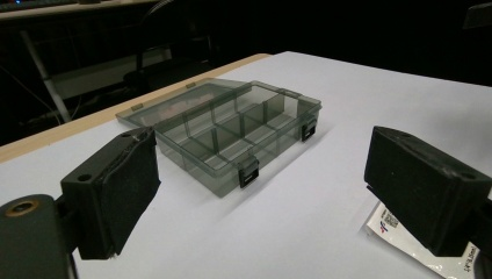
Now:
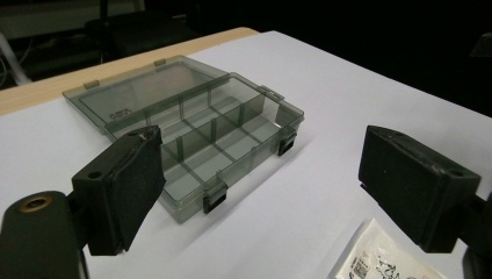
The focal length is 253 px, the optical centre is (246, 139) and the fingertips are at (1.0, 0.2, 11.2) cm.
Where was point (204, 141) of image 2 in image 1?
[235, 137]
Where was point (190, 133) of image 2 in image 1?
[223, 132]
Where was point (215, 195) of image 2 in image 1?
[249, 168]
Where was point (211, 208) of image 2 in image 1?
[246, 183]
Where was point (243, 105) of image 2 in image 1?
[265, 105]
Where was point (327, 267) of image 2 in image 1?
[360, 221]
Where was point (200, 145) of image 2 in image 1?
[232, 140]
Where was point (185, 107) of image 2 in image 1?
[216, 113]
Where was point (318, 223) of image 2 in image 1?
[346, 189]
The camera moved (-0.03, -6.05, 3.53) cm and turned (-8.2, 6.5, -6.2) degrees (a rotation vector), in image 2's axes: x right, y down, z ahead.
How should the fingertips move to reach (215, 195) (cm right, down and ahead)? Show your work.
In image 1: (249, 168)
Lens distortion: small
With the camera's turn undone = (249, 168) rotated by (8.2, -6.5, 6.2) degrees = (219, 130)
Parallax in y = 130 - 195 = -65 px
Pixels from centre = 130 - 139 = -9 px
Depth = (focal length * move down - pixels from centre * move ahead) / parallax = (253 * (-6.05) - (-9) * 3.53) / (-65) = (-1530.65 - (-31.77)) / (-65) = -1498.88 / (-65) = 23.1 cm
Right of the camera = (x - centre x) * depth / focal length = (215 - 246) * 23.1 / 253 = -2.8 cm
Down from the camera = (y - centre y) * depth / focal length = (195 - 139) * 23.1 / 253 = 5.1 cm
From the fingertips = (right, down, depth) - fingertips = (-2.8, 5.1, 23.1) - (1.0, 0.2, 11.2) = (-3.8, 4.9, 11.9) cm
Would the fingertips close on that exact spot? no
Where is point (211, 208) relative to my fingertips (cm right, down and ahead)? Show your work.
In image 1: (246, 183)
Lens distortion: small
With the camera's turn undone = (246, 183) rotated by (8.2, -6.5, 6.2) degrees = (215, 145)
Parallax in y = 145 - 208 = -63 px
Pixels from centre = 145 - 139 = 6 px
Depth = (focal length * move down - pixels from centre * move ahead) / parallax = (253 * (-6.05) - 6 * 3.53) / (-63) = (-1530.65 - 21.18) / (-63) = -1551.83 / (-63) = 24.6 cm
Right of the camera = (x - centre x) * depth / focal length = (211 - 246) * 24.6 / 253 = -3.4 cm
Down from the camera = (y - centre y) * depth / focal length = (208 - 139) * 24.6 / 253 = 6.7 cm
From the fingertips = (right, down, depth) - fingertips = (-3.4, 6.7, 24.6) - (1.0, 0.2, 11.2) = (-4.4, 6.5, 13.4) cm
Would the fingertips close on that exact spot? no
